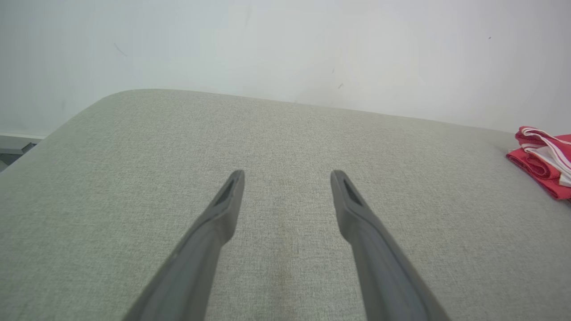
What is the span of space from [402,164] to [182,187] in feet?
0.90

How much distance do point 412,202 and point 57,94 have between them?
86.3 cm

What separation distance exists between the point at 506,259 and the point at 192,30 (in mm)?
673

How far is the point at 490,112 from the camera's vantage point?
2.295 feet

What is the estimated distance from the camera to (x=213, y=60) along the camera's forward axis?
0.55m

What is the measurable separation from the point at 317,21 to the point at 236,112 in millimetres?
343

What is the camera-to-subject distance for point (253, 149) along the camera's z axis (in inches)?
10.85

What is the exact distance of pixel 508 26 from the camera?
542 millimetres

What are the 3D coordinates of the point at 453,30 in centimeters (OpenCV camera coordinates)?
(45.2, -32.9, 54.4)

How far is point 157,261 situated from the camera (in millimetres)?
164

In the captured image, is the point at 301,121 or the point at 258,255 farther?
the point at 301,121

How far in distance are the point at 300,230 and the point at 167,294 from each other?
15.5 centimetres

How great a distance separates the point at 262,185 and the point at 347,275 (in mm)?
113

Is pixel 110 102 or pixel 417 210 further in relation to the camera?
pixel 110 102

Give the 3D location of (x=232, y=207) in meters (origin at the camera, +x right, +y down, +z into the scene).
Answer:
(-0.019, 0.020, 0.083)

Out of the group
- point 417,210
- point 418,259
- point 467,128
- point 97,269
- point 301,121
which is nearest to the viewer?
point 97,269

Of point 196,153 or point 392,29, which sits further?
point 392,29

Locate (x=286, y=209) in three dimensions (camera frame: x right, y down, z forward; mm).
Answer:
(3, 53, 211)

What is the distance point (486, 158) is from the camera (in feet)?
1.17

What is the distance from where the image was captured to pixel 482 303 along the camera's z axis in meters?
0.17

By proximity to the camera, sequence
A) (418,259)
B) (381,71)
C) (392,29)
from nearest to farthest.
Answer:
(418,259)
(392,29)
(381,71)

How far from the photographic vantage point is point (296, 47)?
0.55 metres

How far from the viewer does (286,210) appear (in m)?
0.21
